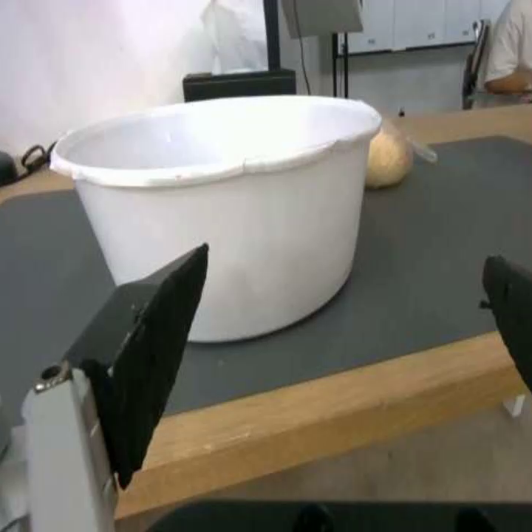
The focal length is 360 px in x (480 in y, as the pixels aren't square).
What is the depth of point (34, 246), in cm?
36.2
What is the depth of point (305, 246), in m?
0.229
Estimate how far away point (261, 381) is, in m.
0.219
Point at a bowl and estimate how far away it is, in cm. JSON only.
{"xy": [221, 207], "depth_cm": 19.2}
